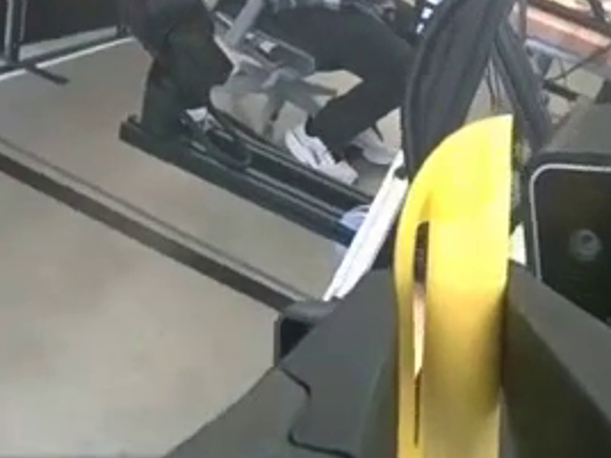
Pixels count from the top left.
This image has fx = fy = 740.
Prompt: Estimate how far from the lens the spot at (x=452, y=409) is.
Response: 3.9 inches.

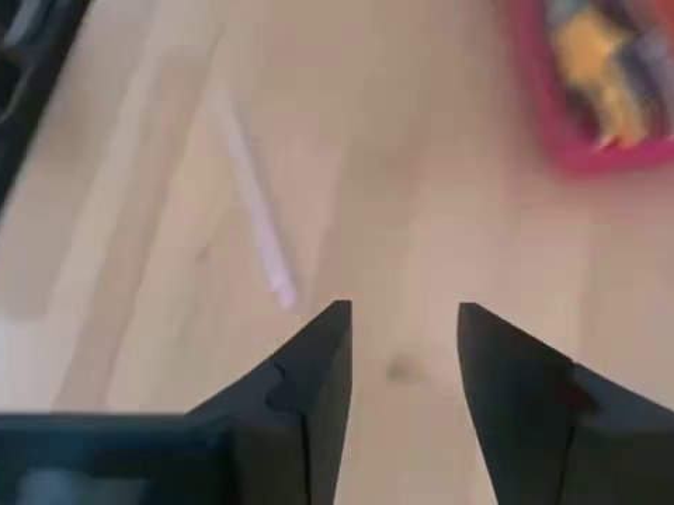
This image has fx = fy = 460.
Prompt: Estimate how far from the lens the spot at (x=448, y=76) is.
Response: 10.8 inches.

